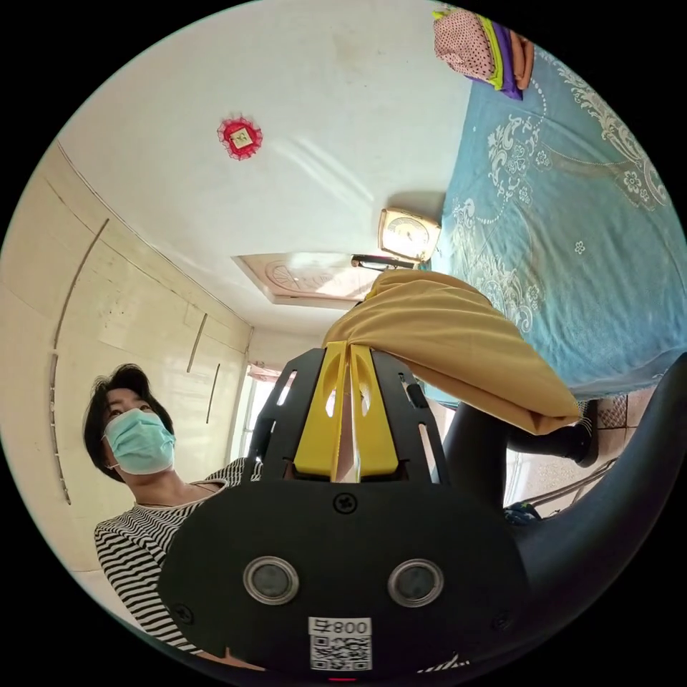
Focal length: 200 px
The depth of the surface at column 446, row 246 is 3 feet.
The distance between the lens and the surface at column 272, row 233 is 4 feet.
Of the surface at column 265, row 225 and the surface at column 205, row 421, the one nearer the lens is the surface at column 265, row 225.
